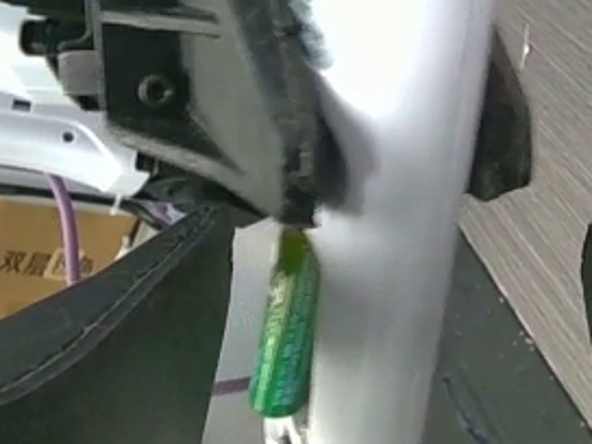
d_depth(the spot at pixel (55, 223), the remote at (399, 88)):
83.2cm.
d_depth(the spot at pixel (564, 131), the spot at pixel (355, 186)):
27.4cm.
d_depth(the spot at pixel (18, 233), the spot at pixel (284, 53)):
82.7cm.
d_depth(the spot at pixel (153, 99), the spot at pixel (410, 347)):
4.1cm.
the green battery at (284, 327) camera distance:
15.0cm.
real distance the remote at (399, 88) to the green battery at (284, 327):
5.7cm.
